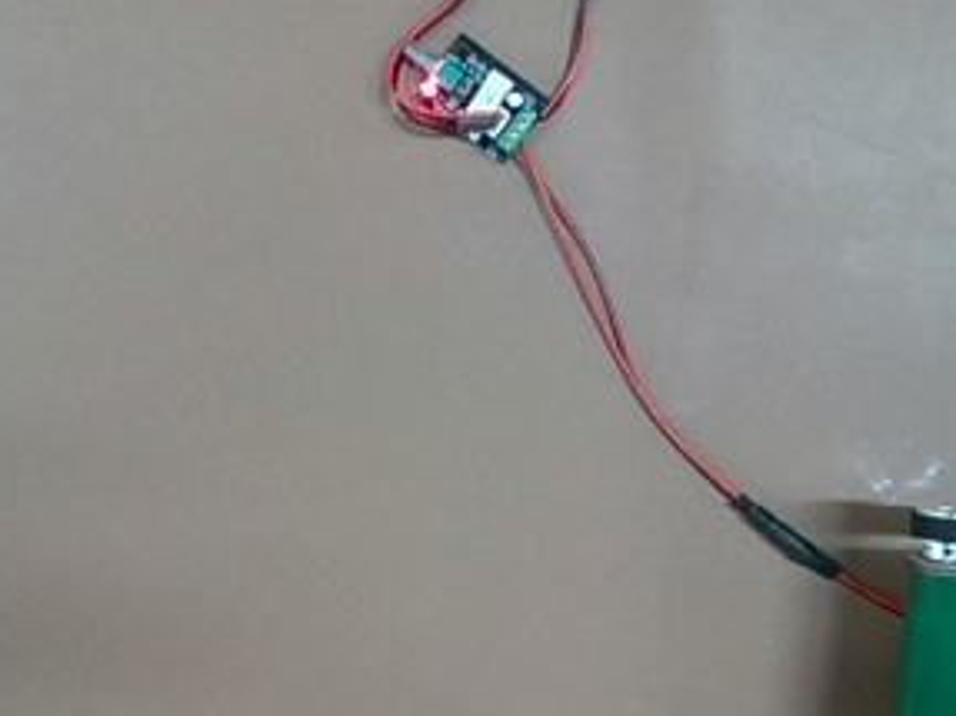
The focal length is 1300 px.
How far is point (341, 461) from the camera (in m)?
0.596
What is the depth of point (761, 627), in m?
0.611
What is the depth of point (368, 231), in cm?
58.1
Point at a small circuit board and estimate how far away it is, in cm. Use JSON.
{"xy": [468, 84], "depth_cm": 56.2}
